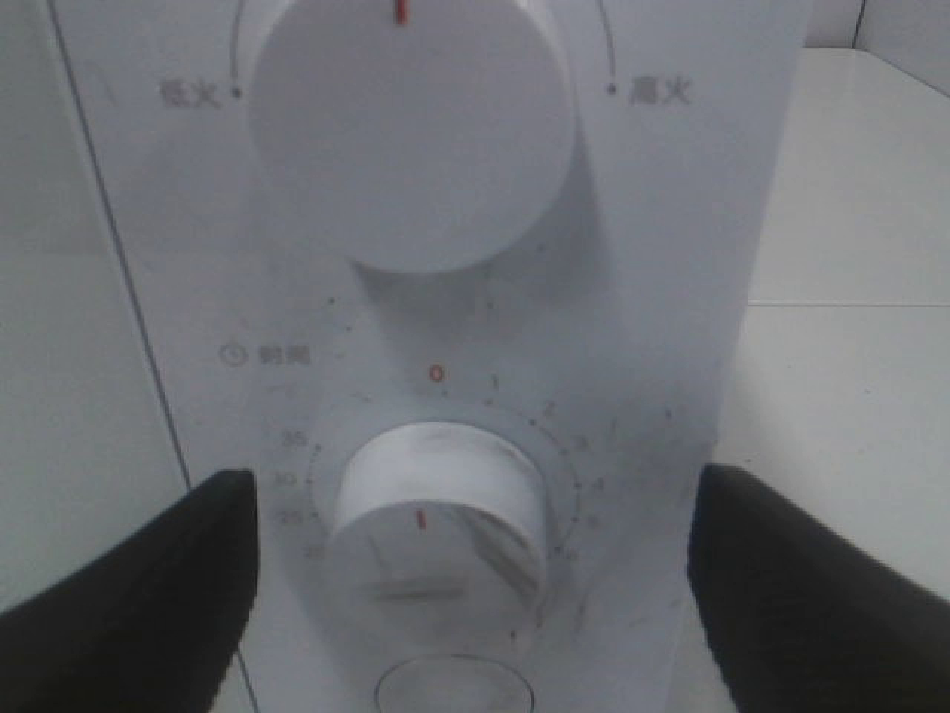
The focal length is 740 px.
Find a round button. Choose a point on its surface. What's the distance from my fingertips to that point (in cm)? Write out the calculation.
Where the fingertips would meet: pixel (476, 521), depth ≈ 12.0 cm
Round button: pixel (413, 140), depth ≈ 8.3 cm
Ahead = object depth - fingertip depth = 8.3 - 12.0 = -3.7 cm
Right of the fingertips ≈ -0.7 cm
Down from the fingertips ≈ -5.2 cm
Total distance = √(ahead² + right² + down²) = √((-3.7)² + (-0.7)² + (-5.2)²) = 6.4 cm
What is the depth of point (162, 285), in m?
0.11
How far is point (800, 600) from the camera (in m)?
0.09
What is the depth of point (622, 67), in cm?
9.4
